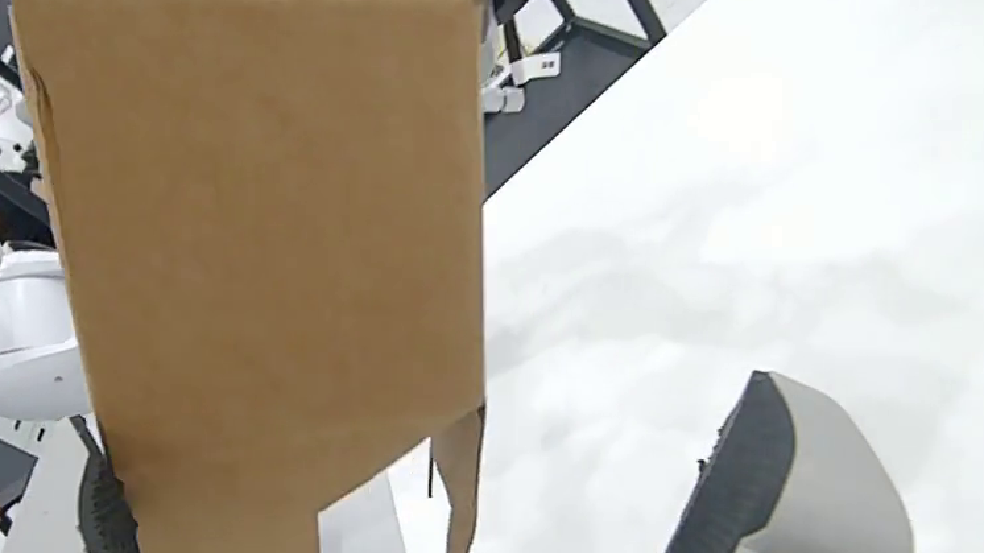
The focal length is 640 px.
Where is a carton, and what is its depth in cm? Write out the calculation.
Location: (257, 184)
Edge pixels: (35, 131), (482, 129)
Apparent span = √((482 - 35)² + (131 - 129)²) = 447 px
Actual span ≈ 7.3 cm
Distance from the camera = focal length · actual span / apparent span = 640 · 7.3 / 447 = 10.5 cm
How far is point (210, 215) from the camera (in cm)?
10.7
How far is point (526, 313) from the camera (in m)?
0.486
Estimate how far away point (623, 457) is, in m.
0.363
